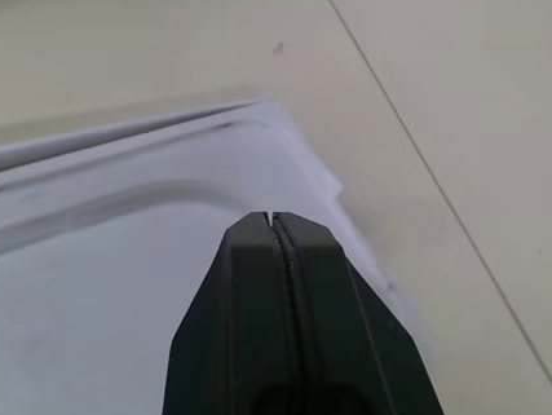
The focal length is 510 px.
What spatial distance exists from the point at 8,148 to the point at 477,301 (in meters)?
0.16

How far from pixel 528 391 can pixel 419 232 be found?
0.06 metres

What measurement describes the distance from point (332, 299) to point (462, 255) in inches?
5.48

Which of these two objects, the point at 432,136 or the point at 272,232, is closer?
the point at 272,232

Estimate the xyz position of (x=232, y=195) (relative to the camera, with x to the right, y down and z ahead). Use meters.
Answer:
(-0.014, -0.004, 0.155)

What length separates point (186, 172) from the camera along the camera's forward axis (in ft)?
0.50

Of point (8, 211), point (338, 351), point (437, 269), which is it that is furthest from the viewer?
point (437, 269)

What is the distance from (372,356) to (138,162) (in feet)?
0.34

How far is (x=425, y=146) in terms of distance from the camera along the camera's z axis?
213mm

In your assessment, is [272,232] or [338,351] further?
[272,232]

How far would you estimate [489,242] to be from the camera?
20.2 centimetres

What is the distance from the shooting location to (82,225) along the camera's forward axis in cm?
13.1

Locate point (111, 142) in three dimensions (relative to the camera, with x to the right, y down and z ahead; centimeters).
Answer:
(-4.9, -1.9, 14.7)

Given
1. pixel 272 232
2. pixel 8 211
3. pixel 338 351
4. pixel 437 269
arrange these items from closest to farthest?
pixel 338 351
pixel 272 232
pixel 8 211
pixel 437 269

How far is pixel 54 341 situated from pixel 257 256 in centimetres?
7.0

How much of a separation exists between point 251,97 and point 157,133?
42 mm

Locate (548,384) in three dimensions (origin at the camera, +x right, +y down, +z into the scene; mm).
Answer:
(92, 60, 183)

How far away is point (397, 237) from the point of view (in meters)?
0.18

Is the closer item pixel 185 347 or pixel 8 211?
pixel 185 347

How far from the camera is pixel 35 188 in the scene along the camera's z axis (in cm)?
13.1

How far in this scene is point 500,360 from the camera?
0.18 metres

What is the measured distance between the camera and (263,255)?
0.243 feet

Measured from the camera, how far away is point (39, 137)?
0.14m
